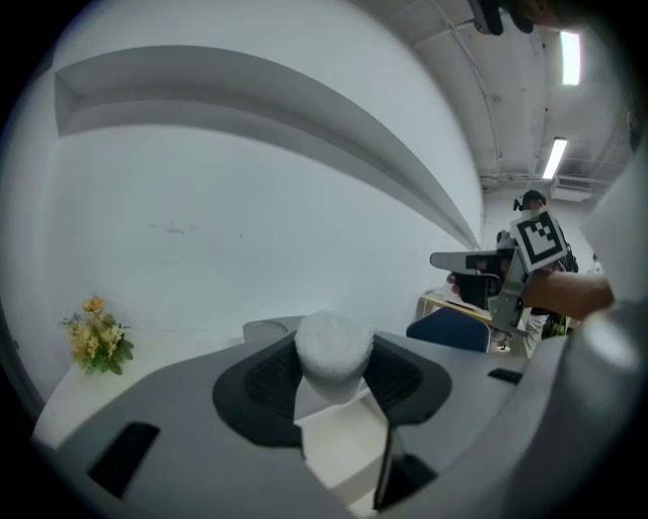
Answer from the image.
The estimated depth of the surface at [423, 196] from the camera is 35.9 in.
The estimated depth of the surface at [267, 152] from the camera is 14.8 in.
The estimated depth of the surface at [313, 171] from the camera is 18.3 in.
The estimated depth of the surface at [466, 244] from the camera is 81.7 in.
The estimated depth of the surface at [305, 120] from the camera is 16.2 in.
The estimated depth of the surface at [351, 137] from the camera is 19.5 in.
